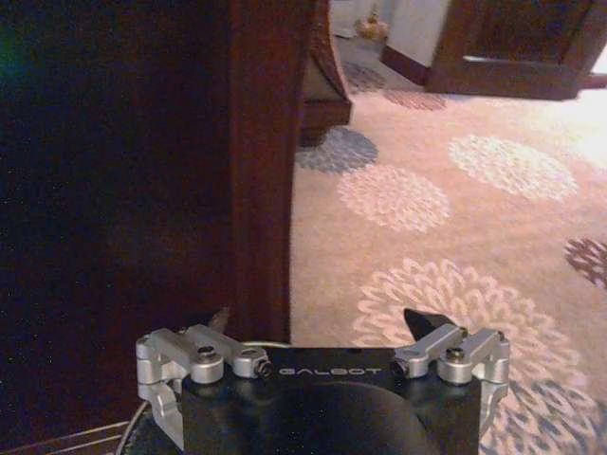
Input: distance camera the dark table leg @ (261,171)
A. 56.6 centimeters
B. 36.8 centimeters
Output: B
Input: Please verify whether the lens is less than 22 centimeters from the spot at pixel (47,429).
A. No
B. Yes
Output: A
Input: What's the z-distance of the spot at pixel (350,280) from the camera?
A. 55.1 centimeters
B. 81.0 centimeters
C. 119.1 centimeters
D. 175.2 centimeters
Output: B
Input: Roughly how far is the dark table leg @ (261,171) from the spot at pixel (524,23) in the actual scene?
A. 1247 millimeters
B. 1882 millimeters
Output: B
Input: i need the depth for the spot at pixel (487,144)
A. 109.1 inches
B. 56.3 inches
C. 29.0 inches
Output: B
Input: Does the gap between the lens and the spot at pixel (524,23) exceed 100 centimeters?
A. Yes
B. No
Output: A
